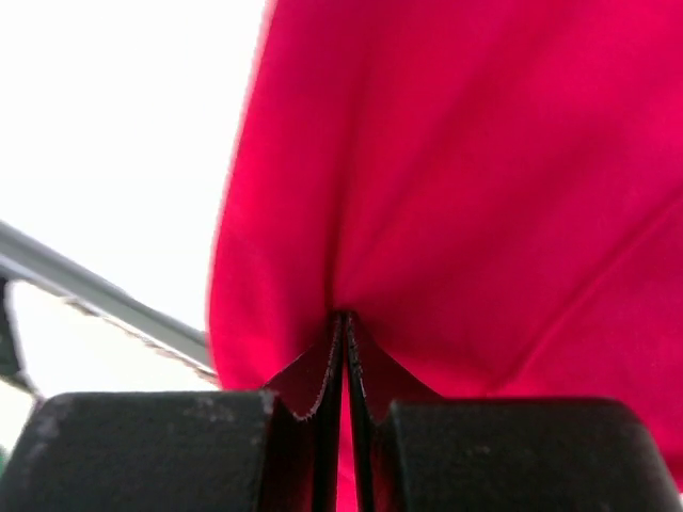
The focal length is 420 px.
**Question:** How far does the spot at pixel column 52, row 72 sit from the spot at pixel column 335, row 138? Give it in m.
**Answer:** 0.095 m

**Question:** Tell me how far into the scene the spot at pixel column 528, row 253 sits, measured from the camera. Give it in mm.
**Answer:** 124 mm

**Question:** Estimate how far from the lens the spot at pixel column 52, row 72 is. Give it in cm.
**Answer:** 13.2 cm

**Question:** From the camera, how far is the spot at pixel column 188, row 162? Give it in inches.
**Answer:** 5.3 in

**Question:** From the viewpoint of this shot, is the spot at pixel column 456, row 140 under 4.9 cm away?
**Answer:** nope

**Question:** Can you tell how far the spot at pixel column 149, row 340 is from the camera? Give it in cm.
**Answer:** 18.5 cm

